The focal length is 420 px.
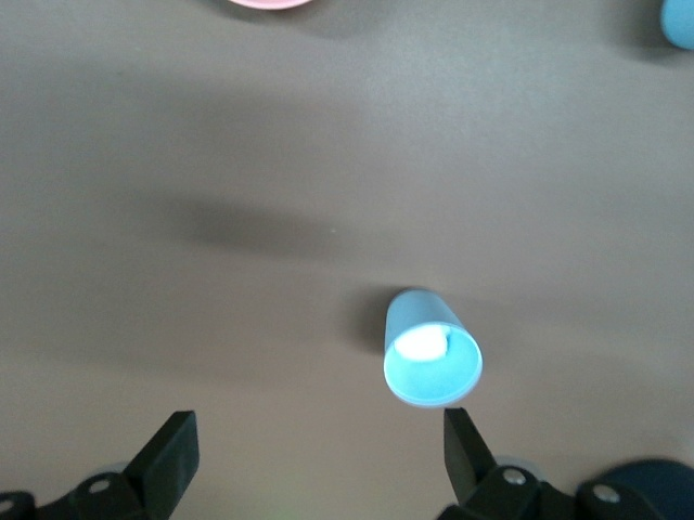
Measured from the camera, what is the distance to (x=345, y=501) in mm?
498

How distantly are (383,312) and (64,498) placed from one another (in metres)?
0.315

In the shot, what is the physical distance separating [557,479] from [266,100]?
1.692ft

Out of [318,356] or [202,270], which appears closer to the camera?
[202,270]

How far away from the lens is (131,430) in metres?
0.453

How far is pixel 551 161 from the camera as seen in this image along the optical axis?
34.4 cm

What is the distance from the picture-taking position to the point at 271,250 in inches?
14.66

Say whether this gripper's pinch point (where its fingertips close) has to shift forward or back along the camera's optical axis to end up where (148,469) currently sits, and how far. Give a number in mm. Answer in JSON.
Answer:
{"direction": "back", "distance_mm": 50}

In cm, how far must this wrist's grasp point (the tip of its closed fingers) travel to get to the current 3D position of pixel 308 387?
27.8

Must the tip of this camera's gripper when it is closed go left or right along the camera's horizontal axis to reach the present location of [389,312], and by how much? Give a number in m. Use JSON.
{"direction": "right", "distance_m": 0.047}

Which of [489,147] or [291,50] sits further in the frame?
[489,147]

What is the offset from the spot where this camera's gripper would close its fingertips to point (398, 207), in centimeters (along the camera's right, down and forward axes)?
(5.2, -10.6, 19.4)

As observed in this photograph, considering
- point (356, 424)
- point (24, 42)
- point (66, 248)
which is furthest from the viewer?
point (356, 424)

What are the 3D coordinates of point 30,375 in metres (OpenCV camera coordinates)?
(-0.325, 0.116, 0.424)

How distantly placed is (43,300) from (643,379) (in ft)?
1.966

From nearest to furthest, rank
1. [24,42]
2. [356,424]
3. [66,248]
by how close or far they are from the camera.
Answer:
[24,42]
[66,248]
[356,424]

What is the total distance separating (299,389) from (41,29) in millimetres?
370

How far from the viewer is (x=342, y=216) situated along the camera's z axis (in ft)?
1.181

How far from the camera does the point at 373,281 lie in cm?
38.5

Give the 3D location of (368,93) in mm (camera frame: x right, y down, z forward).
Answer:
(14, -130, 322)

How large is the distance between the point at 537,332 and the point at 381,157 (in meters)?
0.230

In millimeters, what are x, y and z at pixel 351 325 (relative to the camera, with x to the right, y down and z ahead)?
(2, 61, 403)

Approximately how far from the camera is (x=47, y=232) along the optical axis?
364 mm

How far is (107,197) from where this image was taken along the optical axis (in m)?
0.352

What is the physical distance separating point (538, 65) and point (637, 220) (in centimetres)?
16.4

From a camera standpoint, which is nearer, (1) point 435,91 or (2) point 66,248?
(1) point 435,91

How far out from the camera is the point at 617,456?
473 mm
